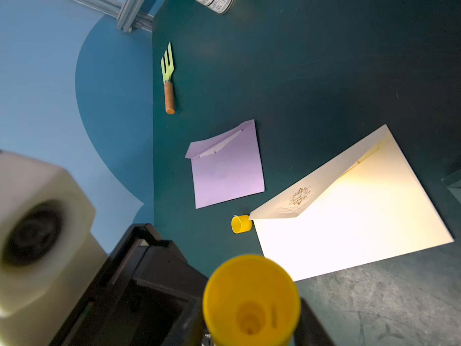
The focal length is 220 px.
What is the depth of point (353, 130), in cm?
24.4
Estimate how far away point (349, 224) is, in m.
0.248
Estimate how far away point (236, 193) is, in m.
0.396
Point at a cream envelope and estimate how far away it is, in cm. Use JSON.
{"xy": [370, 217], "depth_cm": 23.2}
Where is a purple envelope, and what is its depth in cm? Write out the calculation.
Position in the image: (224, 158)
Opposite edges: (219, 135), (232, 198)
Size in pixels = √((232 − 219)² + (198 − 135)²) = 64 px
Actual size ≈ 11.5 cm
Depth = focal length × actual size ÷ size in pixels = 220 × 11.5 ÷ 64 = 39.5 cm
